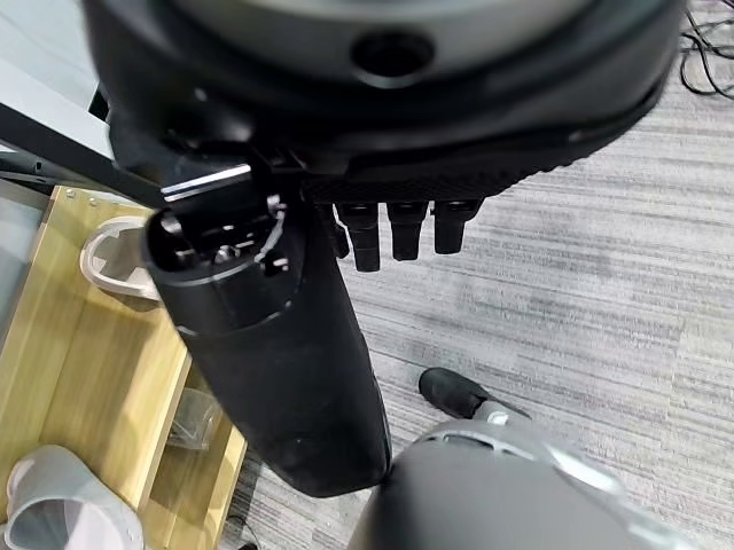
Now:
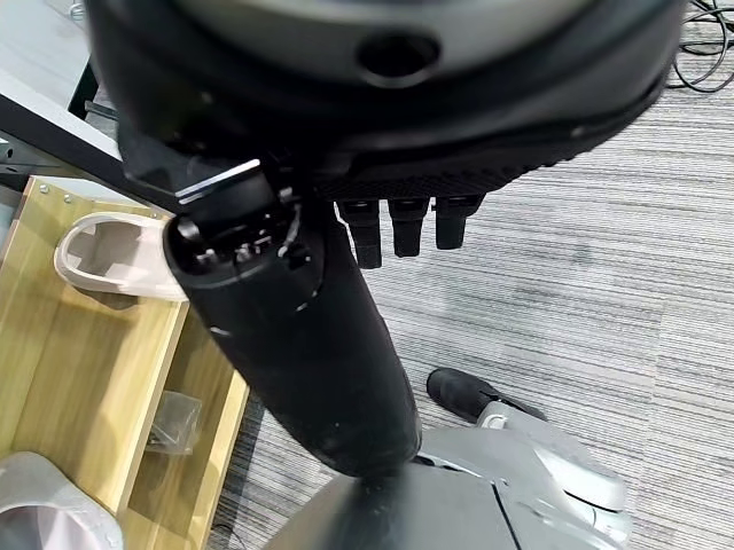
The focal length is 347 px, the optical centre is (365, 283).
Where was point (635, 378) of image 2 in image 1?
[650, 396]
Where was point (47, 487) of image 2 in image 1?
[73, 481]
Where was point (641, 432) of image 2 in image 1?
[653, 451]
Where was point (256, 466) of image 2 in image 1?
hidden
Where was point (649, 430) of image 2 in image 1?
[661, 449]
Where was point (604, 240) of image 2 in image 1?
[625, 252]
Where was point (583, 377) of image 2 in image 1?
[595, 392]
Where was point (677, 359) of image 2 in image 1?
[694, 378]
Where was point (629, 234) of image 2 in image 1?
[651, 247]
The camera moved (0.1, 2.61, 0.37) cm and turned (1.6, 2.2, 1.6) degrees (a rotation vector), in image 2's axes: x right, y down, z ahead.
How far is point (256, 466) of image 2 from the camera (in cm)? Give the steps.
Same point in image 1: hidden, so can't triangulate
Estimated depth ≈ 63.0 cm
